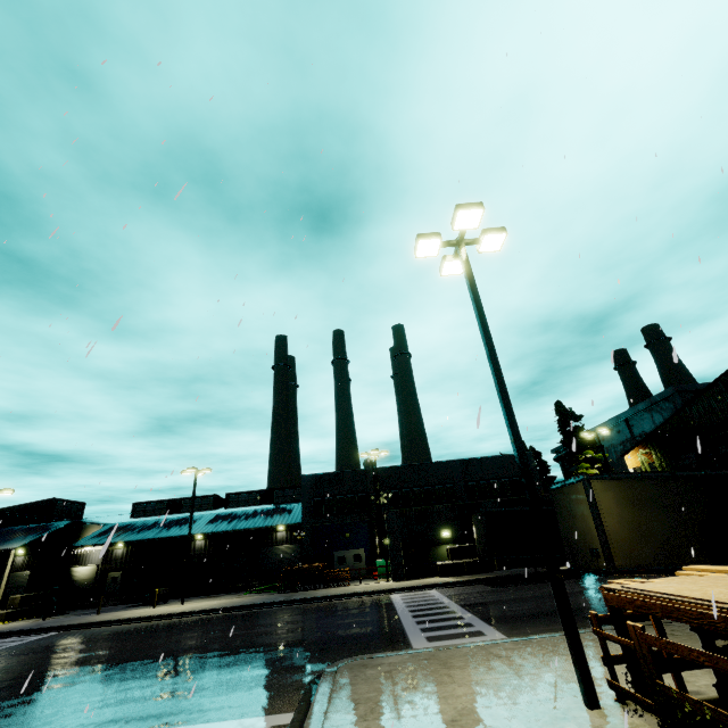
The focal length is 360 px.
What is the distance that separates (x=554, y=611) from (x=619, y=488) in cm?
573

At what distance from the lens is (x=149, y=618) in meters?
22.9

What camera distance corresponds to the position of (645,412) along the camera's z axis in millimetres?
48031

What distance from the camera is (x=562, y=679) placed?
6844 mm

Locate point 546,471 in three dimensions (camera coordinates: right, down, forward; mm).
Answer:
(32413, 19085, 64625)

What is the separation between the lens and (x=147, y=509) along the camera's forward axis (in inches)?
1864

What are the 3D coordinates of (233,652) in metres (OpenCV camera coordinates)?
(-4.56, 10.09, 12.73)

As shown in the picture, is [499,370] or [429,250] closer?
[499,370]

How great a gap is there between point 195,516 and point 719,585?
48.1m

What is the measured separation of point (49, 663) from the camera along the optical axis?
14047mm

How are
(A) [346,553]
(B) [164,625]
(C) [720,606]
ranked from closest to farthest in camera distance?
(C) [720,606], (B) [164,625], (A) [346,553]

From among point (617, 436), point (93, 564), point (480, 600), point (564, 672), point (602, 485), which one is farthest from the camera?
point (617, 436)

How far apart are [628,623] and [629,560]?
705cm

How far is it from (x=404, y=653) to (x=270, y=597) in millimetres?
20326

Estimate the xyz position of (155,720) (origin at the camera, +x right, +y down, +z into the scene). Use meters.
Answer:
(-4.42, 7.55, 7.70)

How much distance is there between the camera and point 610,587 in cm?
592

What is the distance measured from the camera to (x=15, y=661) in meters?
15.1

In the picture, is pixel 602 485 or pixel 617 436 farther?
pixel 617 436

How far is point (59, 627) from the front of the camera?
74.5ft

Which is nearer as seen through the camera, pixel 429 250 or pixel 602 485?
pixel 429 250

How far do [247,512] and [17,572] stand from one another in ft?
72.8

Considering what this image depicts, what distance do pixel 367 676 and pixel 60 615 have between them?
36990 millimetres

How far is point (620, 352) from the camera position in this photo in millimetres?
60844
